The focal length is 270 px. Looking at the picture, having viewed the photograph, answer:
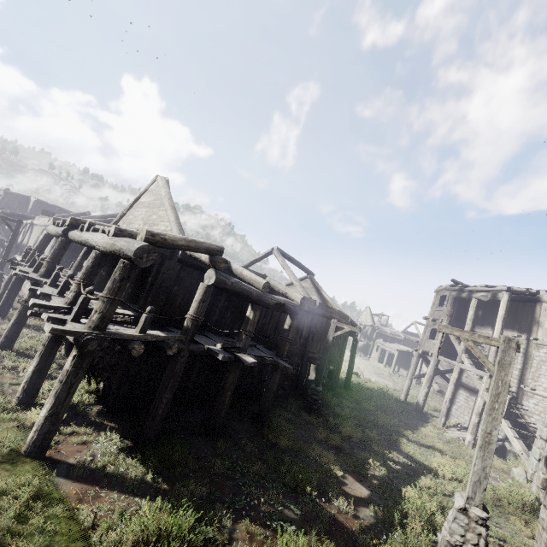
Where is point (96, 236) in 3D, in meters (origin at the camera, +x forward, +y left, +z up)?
(8.80, 5.71, 1.20)

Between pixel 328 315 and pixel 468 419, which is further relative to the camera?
pixel 468 419

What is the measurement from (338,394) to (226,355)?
13.6 m

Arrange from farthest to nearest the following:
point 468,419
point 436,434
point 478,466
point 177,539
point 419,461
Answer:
point 468,419
point 436,434
point 419,461
point 478,466
point 177,539

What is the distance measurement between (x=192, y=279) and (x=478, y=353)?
8.86 m

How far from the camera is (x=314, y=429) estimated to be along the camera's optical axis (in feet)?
38.9

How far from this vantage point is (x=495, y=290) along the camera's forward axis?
58.1ft

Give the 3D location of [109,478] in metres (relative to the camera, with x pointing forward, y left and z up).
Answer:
(5.95, 3.56, -4.46)

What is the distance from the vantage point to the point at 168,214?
1129 centimetres

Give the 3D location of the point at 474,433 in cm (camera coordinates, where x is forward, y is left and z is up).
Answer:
(1603, -1180, -939)

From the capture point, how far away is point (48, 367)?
765 centimetres

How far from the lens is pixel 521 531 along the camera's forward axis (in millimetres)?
7992

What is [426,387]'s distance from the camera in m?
20.8

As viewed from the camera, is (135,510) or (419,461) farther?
(419,461)

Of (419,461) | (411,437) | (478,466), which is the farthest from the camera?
(411,437)

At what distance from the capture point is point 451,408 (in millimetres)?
20656

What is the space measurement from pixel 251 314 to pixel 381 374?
28615 millimetres

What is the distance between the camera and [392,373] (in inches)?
1316

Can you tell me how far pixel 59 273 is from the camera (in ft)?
32.9

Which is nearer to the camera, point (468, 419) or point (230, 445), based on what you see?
point (230, 445)

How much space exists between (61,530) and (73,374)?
8.79 feet

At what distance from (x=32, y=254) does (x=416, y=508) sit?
61.5ft

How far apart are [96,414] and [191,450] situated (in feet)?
10.1
